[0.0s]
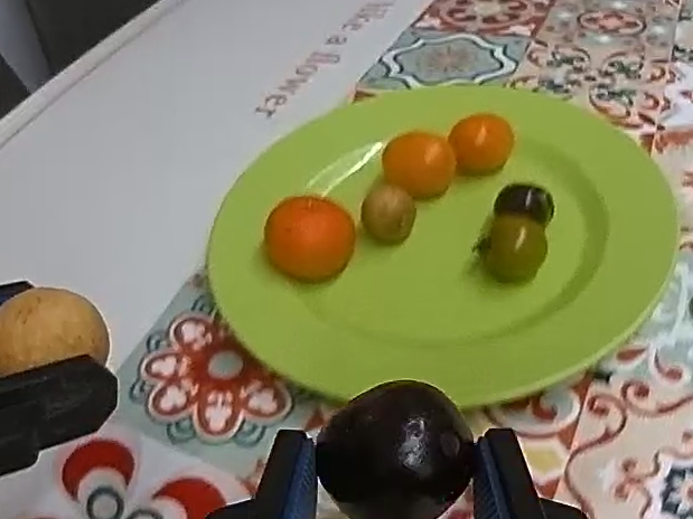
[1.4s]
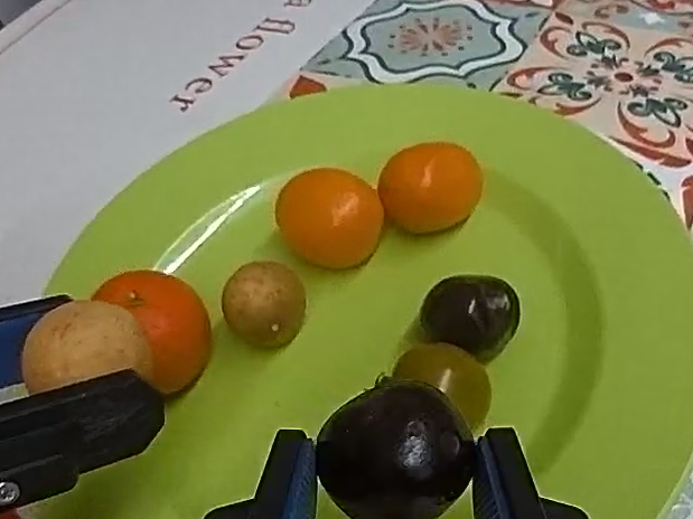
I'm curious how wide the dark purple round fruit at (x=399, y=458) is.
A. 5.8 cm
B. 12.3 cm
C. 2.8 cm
C
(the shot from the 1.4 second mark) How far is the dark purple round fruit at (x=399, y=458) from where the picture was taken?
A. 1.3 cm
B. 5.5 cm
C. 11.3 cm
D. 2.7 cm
C
